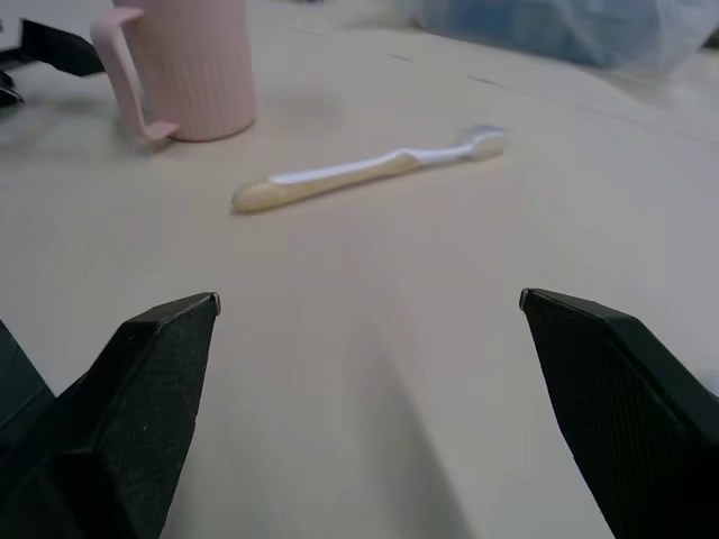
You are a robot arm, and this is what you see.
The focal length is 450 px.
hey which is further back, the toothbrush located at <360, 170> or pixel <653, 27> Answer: pixel <653, 27>
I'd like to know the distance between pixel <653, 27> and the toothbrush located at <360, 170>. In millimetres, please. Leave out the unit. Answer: 337
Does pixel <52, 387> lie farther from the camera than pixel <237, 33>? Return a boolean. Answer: False
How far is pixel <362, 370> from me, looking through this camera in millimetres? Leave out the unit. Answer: 169
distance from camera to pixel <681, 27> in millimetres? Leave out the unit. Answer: 383
